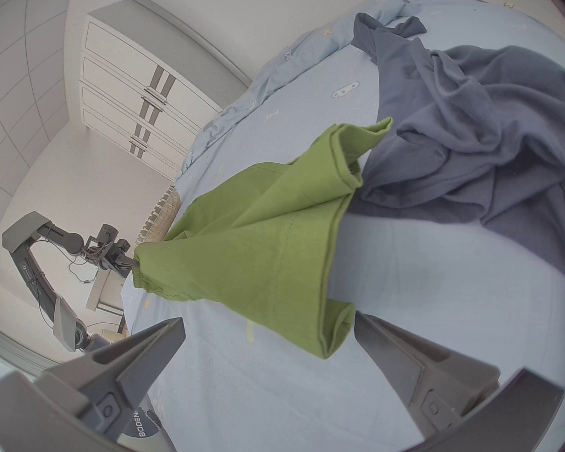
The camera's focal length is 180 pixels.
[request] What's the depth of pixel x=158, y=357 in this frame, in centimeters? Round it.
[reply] Roughly 5 cm
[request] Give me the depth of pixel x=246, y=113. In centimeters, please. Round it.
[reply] Roughly 67 cm
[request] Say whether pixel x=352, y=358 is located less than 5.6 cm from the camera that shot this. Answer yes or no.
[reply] No
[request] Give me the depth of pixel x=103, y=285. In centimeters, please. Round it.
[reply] Roughly 205 cm
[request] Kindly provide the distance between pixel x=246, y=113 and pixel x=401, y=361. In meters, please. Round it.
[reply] Roughly 0.82 m
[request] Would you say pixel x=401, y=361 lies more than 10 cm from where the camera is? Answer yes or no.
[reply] No
